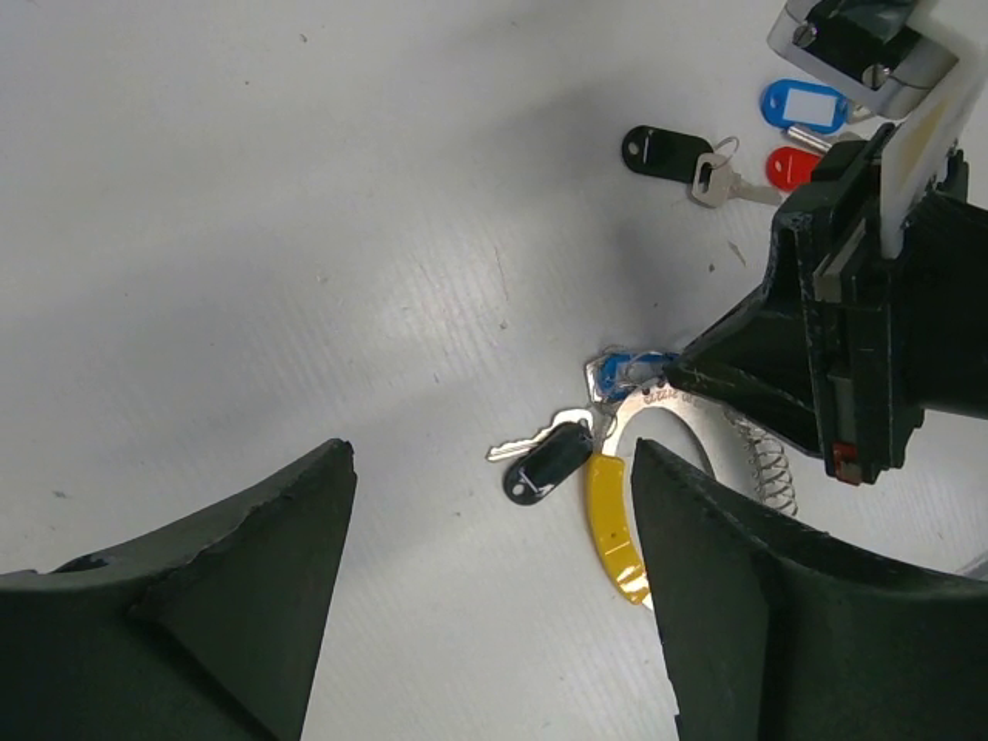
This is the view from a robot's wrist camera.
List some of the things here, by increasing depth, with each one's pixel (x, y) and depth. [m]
- silver key: [511, 450]; 0.283 m
- black key tag: [655, 152]; 0.285 m
- black key tag: [567, 448]; 0.285 m
- blue key tag: [619, 374]; 0.289 m
- silver key: [715, 182]; 0.294 m
- yellow curved handle: [616, 550]; 0.297 m

